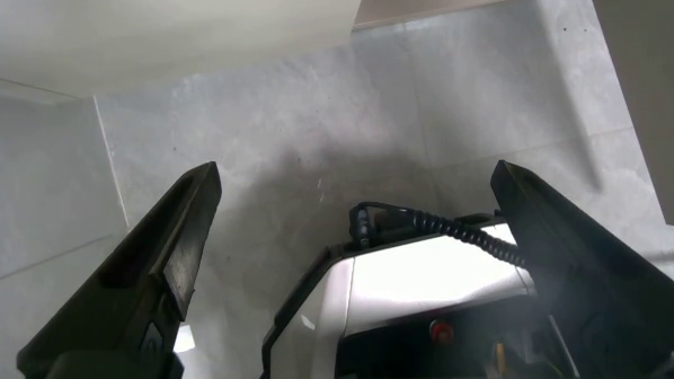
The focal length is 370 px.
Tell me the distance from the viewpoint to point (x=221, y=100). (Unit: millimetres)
Looks like 620 millimetres.
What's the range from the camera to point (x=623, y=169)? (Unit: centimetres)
68.1 centimetres.
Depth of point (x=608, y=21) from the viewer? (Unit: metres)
The depth is 0.533 metres.
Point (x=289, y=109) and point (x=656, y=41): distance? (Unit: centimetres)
That's roughly 52.3 centimetres.
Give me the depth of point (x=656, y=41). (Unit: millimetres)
The camera is 480 millimetres from point (x=656, y=41).
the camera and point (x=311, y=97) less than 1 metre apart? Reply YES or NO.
YES
